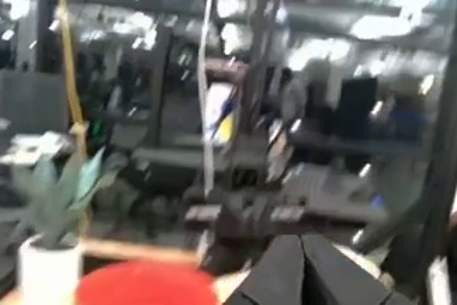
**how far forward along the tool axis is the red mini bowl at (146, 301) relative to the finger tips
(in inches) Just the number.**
10.9

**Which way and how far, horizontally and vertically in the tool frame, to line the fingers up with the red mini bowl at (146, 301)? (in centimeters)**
left 11.4; down 20.8

